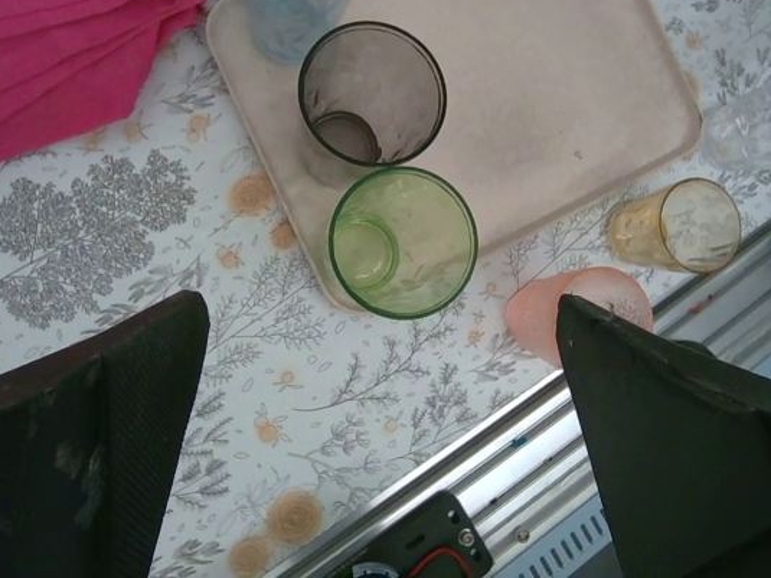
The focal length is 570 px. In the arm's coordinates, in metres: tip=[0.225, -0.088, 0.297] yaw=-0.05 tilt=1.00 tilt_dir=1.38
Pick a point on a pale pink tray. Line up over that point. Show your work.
Pale pink tray: pixel (539, 45)
Spot straight below the gripper: (306, 300)
Error right in the picture ~ 0.200 m
Error up in the picture ~ 0.221 m
Picture right, in the arm's axes = (cos(yaw), sin(yaw)) = (cos(-0.05), sin(-0.05)) = (0.999, -0.050)
Picture up, in the arm's axes = (-sin(yaw), cos(yaw)) = (0.050, 0.999)
Move = error right * picture right + error up * picture up = 0.200 * (0.999, -0.050) + 0.221 * (0.050, 0.999) = (0.211, 0.211) m
Target = tip + move = (0.225, -0.088) + (0.211, 0.211) = (0.436, 0.123) m
Length of the move = sqrt(0.211**2 + 0.211**2) = 0.298 m
Lined up before the move (within 0.02 m)? 0.298 >= 0.02, so no
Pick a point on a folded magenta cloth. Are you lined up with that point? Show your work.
Folded magenta cloth: pixel (35, 16)
Spot straight below the gripper: (306, 300)
Error right in the picture ~ -0.189 m
Error up in the picture ~ 0.190 m
Picture right, in the arm's axes = (cos(yaw), sin(yaw)) = (cos(-0.05), sin(-0.05)) = (0.999, -0.050)
Picture up, in the arm's axes = (-sin(yaw), cos(yaw)) = (0.050, 0.999)
Move = error right * picture right + error up * picture up = -0.189 * (0.999, -0.050) + 0.190 * (0.050, 0.999) = (-0.179, 0.199) m
Target = tip + move = (0.225, -0.088) + (-0.179, 0.199) = (0.046, 0.111) m
Length of the move = sqrt((-0.179)**2 + 0.199**2) = 0.268 m
Lined up (within 0.02 m)? 0.268 >= 0.02, so no
